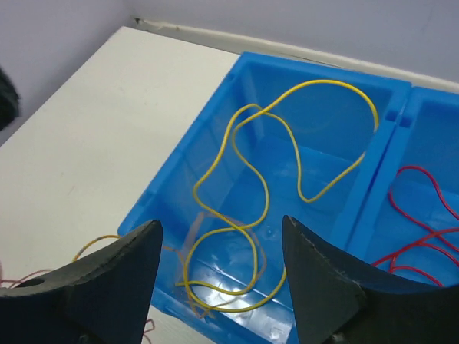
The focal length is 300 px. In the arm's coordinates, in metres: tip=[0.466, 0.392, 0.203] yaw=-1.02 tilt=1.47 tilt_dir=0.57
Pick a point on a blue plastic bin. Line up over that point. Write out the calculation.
Blue plastic bin: pixel (330, 120)
Where the gripper would land: (262, 302)
Error right in the picture ~ 0.085 m
Error up in the picture ~ 0.150 m
Picture right, in the arm's axes = (cos(yaw), sin(yaw)) = (cos(-1.02), sin(-1.02)) = (0.523, -0.852)
Picture up, in the arm's axes = (-sin(yaw), cos(yaw)) = (0.852, 0.523)
Move = error right * picture right + error up * picture up = 0.085 * (0.523, -0.852) + 0.150 * (0.852, 0.523) = (0.172, 0.006) m
Target = tip + move = (0.466, 0.392) + (0.172, 0.006) = (0.638, 0.398) m
Distance to move = sqrt(0.172**2 + 0.006**2) = 0.172 m
Lined up already (within 0.02 m)? 0.172 >= 0.02, so no
